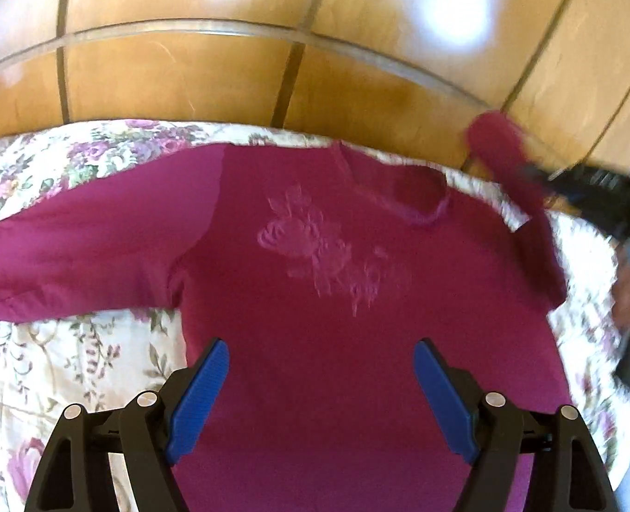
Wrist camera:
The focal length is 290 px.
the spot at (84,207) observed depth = 0.194 meters
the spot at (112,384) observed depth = 0.137 meters
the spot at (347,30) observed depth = 0.309 meters
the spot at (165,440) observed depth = 0.056 meters
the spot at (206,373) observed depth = 0.089 meters
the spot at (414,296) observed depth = 0.235 meters
